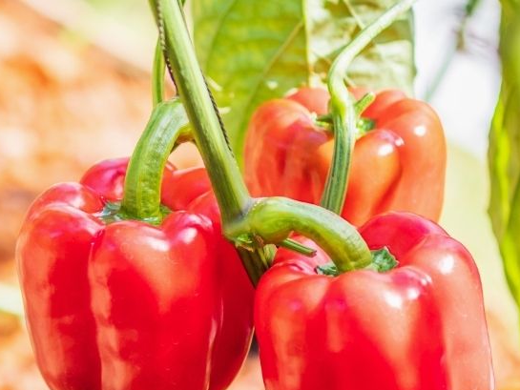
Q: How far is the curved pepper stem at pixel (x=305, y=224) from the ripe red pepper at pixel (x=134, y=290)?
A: 8.0 cm
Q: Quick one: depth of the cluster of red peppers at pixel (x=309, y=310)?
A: 61.3 cm
